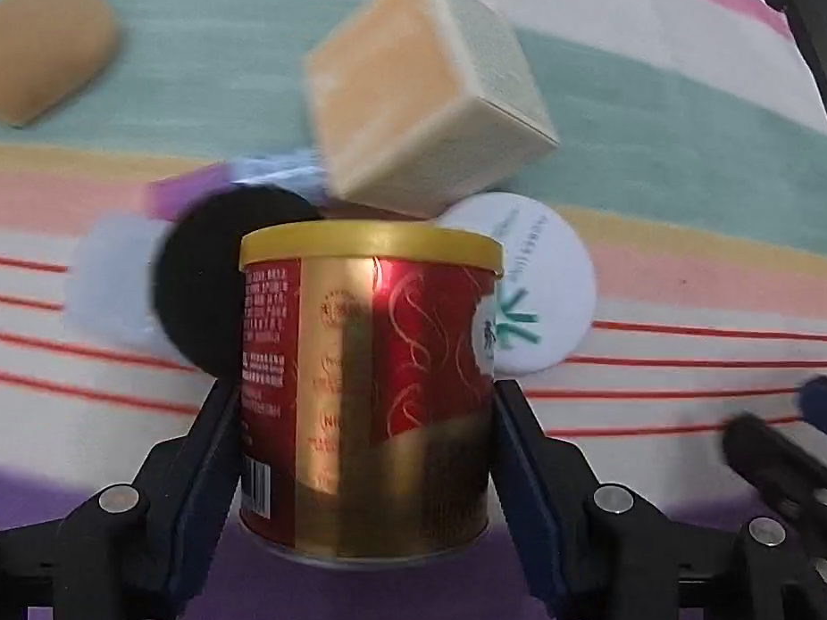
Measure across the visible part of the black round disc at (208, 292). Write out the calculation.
True size ≈ 4.5 cm
Edge pixels: (179, 350), (264, 187)
Apparent size = sqrt((264 - 179)^2 + (350 - 187)^2) = 184 px
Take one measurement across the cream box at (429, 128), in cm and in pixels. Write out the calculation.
True size ≈ 6.2 cm
Edge pixels: (366, 5), (465, 197)
Apparent size = sqrt((465 - 366)^2 + (197 - 5)^2) = 216 px
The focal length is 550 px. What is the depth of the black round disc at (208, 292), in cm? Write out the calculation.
Distance from the camera = focal length * true size / apparent size = 550 * 4.5 / 184 = 13.5 cm
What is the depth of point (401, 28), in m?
0.133
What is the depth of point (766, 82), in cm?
24.5
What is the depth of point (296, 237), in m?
0.098
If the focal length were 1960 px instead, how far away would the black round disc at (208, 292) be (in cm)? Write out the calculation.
Distance from the camera = focal length * true size / apparent size = 1960 * 4.5 / 184 = 47.9 cm
